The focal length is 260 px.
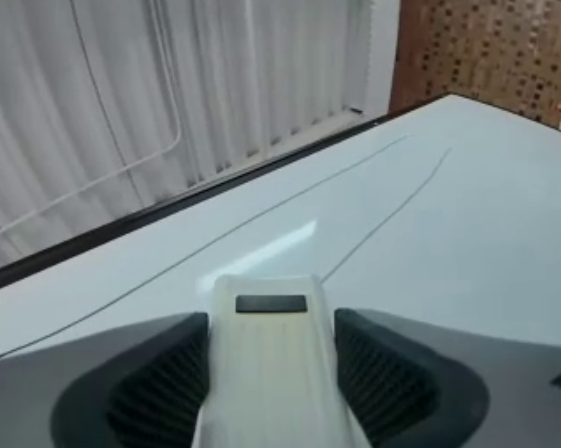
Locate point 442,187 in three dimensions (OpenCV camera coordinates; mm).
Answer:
(213, -42, 317)

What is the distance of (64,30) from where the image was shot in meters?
0.814

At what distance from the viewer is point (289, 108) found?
7.039ft

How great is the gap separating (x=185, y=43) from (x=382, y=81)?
1.857 meters

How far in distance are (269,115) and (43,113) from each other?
1.589 m

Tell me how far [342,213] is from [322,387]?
0.648ft

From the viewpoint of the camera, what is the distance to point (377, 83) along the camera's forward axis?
89.57 inches

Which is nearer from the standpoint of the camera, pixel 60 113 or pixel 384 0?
pixel 60 113

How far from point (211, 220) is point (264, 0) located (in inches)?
74.21

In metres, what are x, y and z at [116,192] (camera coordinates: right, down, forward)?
(-1.026, -0.169, 1.503)

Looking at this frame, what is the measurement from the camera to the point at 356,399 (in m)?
0.087

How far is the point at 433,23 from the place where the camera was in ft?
5.200

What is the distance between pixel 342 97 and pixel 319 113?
0.388m

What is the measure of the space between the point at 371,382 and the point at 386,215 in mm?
219

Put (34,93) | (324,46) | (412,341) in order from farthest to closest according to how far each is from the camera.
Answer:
(324,46)
(34,93)
(412,341)

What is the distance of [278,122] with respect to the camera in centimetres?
215.0

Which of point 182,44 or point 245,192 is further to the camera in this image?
point 182,44

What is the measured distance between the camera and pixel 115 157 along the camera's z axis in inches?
54.09

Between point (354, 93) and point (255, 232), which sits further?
point (354, 93)

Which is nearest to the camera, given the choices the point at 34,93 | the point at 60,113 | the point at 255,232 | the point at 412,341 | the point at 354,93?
the point at 412,341

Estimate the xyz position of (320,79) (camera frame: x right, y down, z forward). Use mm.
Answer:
(386, -1331, 2213)

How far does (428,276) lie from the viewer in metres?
0.215

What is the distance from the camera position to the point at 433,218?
272mm
